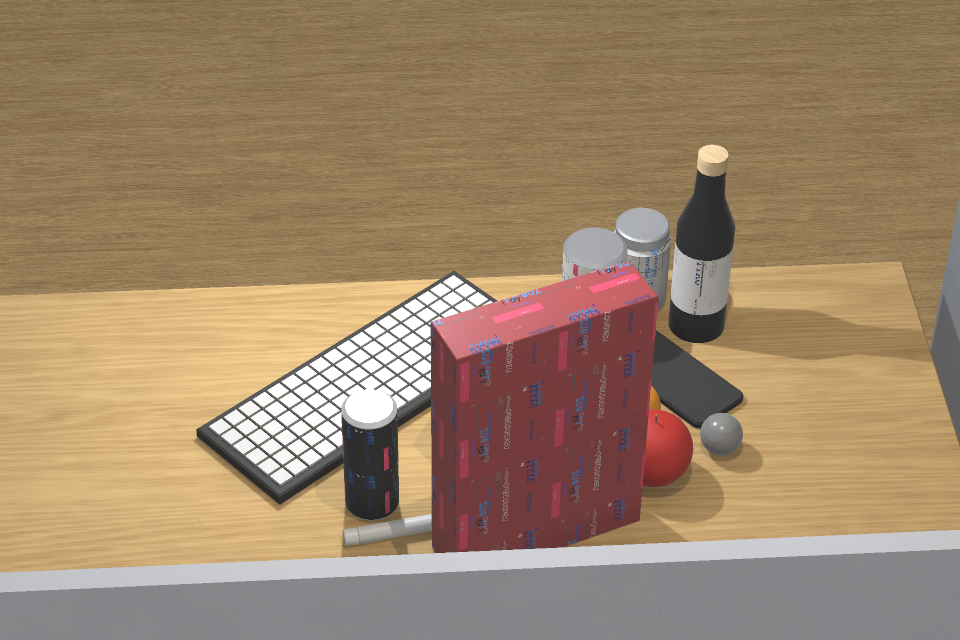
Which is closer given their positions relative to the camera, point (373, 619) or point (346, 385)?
point (373, 619)

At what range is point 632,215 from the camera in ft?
7.92

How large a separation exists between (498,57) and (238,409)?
1.83 m

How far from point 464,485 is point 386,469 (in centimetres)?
12.7

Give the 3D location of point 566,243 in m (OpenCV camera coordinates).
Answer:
(0.089, -0.079, 2.358)

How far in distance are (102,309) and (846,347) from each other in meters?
0.80

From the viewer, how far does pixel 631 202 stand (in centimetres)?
374.5

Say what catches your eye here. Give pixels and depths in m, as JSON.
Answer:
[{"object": "box", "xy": [542, 414], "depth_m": 2.069}, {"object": "keyboard", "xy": [310, 397], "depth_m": 2.334}]

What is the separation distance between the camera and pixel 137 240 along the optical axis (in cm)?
366.0

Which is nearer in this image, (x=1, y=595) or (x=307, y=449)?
(x=1, y=595)

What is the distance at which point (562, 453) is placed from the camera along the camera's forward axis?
2.12 metres

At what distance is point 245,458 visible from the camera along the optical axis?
2.27 m

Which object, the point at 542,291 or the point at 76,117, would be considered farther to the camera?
the point at 76,117

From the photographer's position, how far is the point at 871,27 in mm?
4123

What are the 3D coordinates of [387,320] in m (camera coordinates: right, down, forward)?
(-0.098, 0.001, 2.422)

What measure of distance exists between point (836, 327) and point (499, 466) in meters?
0.53

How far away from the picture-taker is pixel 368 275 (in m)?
3.60

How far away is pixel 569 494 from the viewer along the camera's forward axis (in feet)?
7.08
